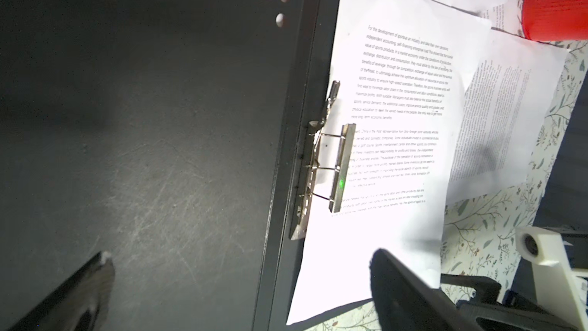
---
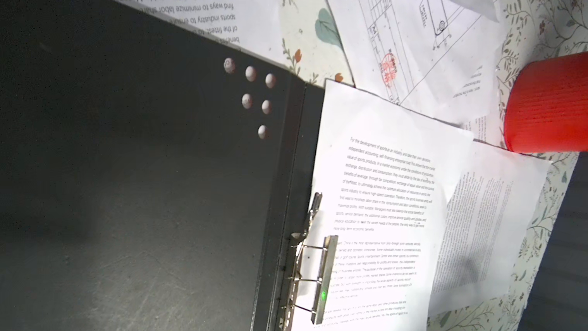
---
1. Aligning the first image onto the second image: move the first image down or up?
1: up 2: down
2
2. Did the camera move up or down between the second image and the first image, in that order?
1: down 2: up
1
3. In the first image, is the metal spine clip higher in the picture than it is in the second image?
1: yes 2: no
1
